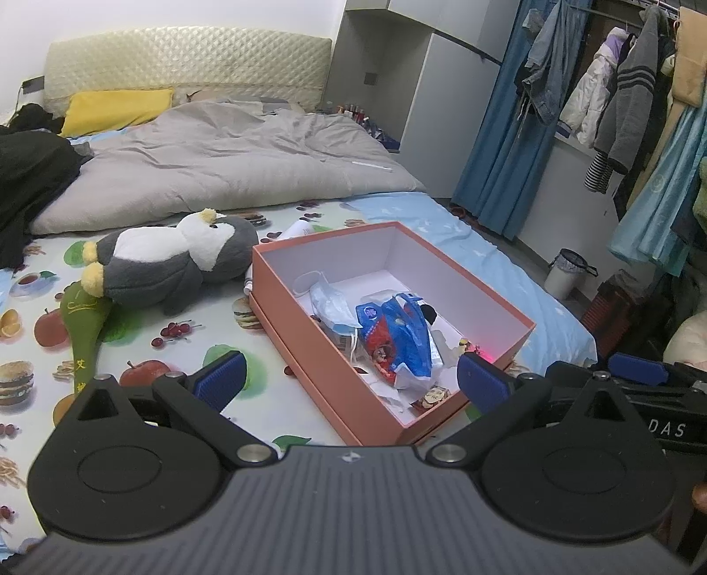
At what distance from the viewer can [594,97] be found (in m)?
1.10

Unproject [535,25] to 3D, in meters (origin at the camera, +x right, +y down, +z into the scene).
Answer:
(1.106, -1.526, 1.320)

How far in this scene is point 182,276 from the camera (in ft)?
1.56

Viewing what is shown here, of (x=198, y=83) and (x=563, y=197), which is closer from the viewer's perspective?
(x=198, y=83)

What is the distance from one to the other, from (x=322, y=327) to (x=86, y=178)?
2.553ft

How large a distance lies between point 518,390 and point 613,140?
1268mm

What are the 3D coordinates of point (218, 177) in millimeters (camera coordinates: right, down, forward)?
(-324, -245, 734)

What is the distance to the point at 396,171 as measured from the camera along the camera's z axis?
4.010 feet

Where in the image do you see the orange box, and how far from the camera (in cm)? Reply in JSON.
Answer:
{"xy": [523, 325], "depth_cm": 47.7}

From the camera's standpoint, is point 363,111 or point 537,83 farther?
point 363,111

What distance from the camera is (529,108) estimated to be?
1.68 metres

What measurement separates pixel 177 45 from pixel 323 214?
5.053 ft

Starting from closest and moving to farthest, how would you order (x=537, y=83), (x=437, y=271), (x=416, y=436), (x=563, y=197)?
1. (x=416, y=436)
2. (x=437, y=271)
3. (x=537, y=83)
4. (x=563, y=197)

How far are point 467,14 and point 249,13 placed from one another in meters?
1.36

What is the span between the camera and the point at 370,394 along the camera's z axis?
313 mm

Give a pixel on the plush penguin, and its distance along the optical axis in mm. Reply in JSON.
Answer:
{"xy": [176, 261], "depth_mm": 468}

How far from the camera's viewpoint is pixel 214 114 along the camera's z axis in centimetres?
106.3

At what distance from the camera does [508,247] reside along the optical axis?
2352 mm

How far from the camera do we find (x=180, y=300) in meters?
0.48
